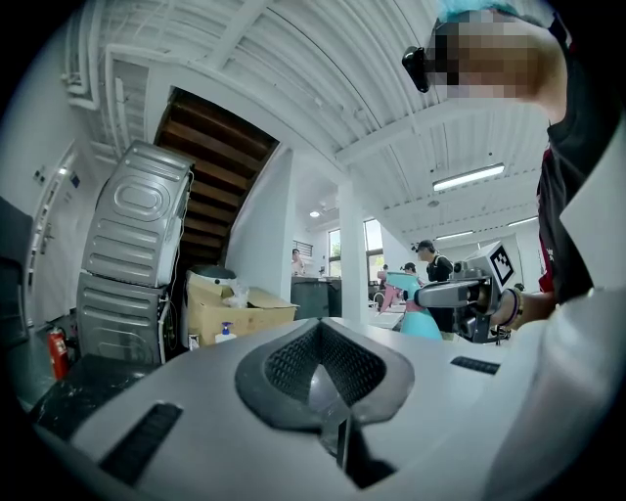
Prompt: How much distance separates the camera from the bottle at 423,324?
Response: about 16.4 centimeters

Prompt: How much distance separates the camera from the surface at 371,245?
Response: about 570.1 centimeters

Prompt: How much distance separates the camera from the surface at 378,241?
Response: about 554.8 centimeters

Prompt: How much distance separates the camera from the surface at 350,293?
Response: about 164.4 centimeters

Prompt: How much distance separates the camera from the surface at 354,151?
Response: about 163.0 centimeters

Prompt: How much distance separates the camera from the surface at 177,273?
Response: about 180.2 centimeters

